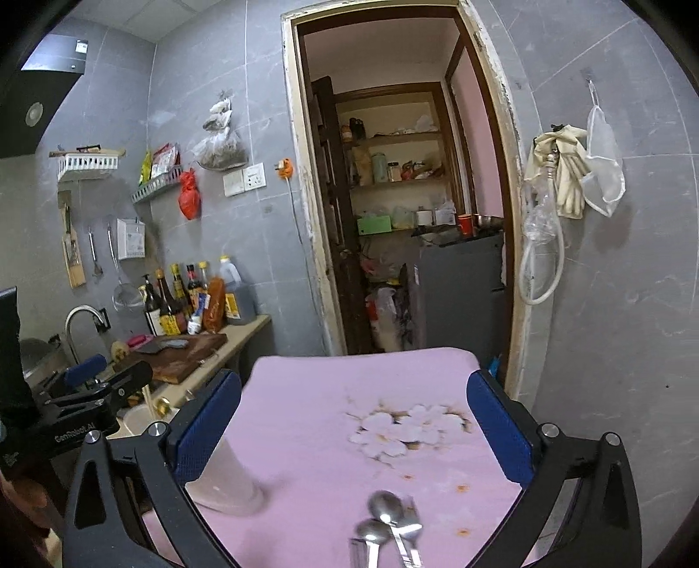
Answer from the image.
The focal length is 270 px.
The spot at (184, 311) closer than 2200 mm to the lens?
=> Yes
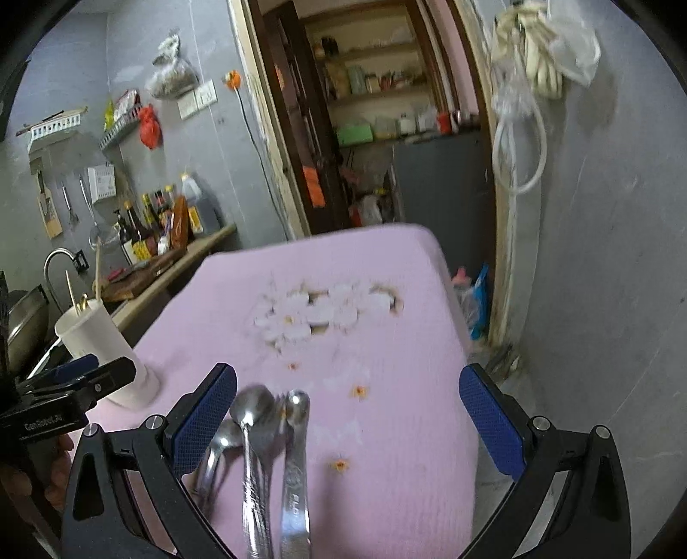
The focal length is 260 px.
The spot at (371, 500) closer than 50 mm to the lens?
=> No
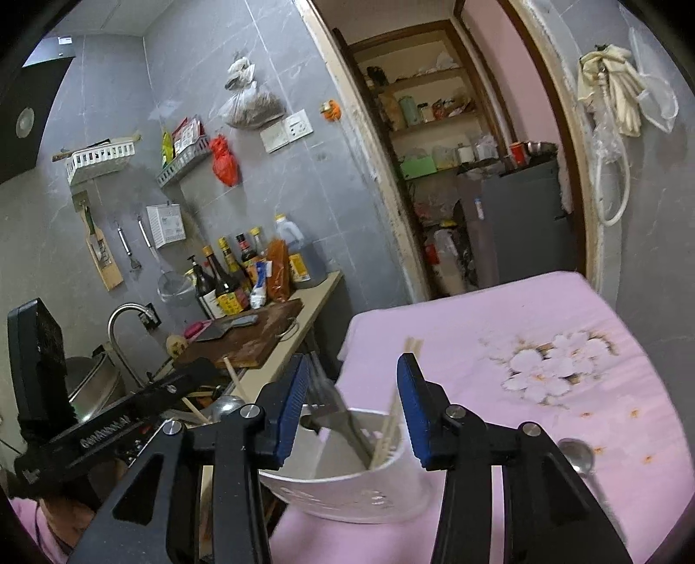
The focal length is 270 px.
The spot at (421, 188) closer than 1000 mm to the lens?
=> No
